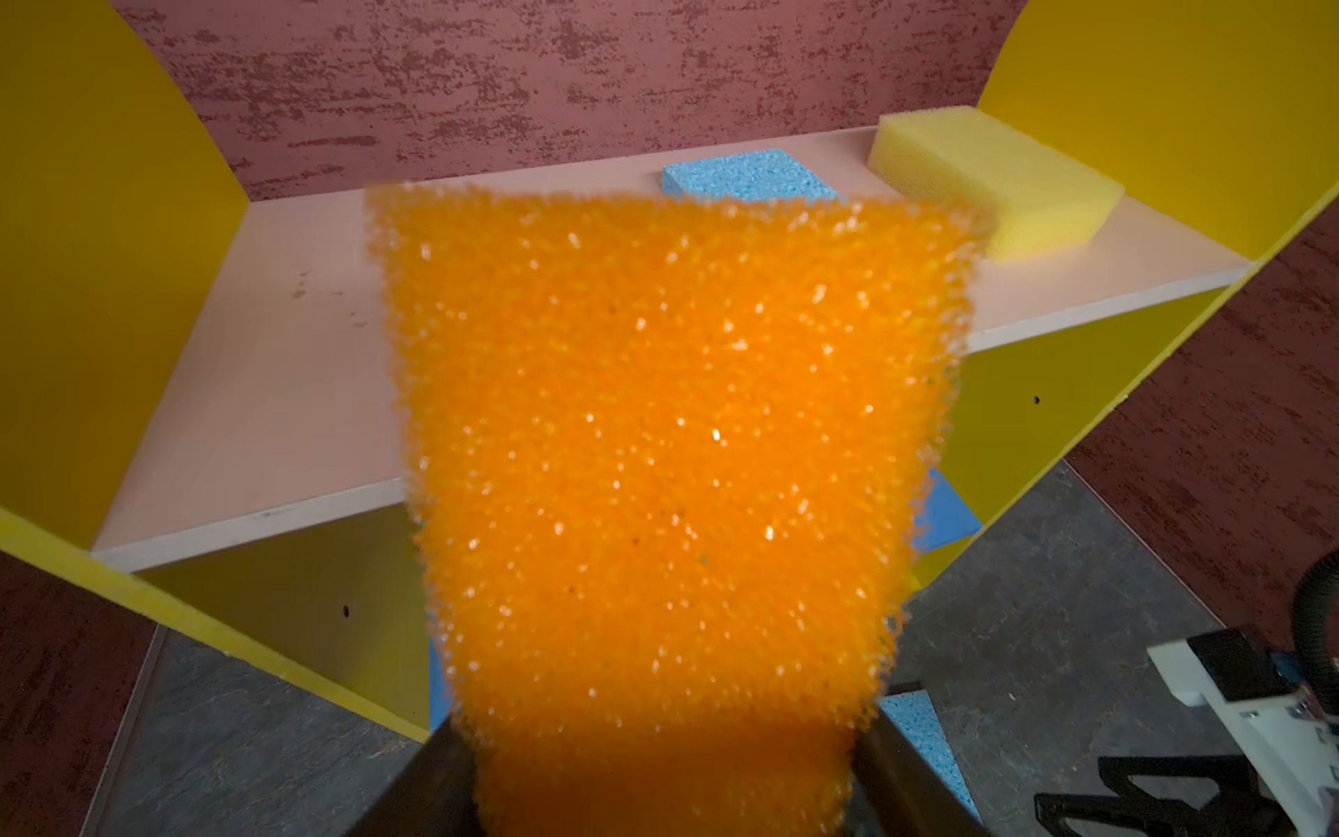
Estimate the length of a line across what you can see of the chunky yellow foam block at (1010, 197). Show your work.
True span ≈ 12.3 cm
Edges: (878, 129), (1090, 238)
Span in pixels = √((1090 − 878)² + (238 − 129)²) = 238 px
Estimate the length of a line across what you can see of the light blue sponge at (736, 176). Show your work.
True span ≈ 8.3 cm
Edges: (661, 178), (813, 174)
Span in pixels = √((813 − 661)² + (178 − 174)²) = 152 px
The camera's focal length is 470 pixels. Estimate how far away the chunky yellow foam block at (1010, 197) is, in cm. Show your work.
Distance from the camera = focal length × true span / span in pixels = 470 × 12.3 / 238 = 24.3 cm
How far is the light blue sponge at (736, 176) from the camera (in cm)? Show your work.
Distance from the camera = focal length × true span / span in pixels = 470 × 8.3 / 152 = 25.7 cm
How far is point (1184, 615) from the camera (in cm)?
53.2
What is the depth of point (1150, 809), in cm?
24.5
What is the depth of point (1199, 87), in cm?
24.6
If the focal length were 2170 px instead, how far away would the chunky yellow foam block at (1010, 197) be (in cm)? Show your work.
Distance from the camera = focal length × true span / span in pixels = 2170 × 12.3 / 238 = 112.1 cm
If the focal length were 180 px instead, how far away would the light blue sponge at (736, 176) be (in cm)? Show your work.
Distance from the camera = focal length × true span / span in pixels = 180 × 8.3 / 152 = 9.8 cm
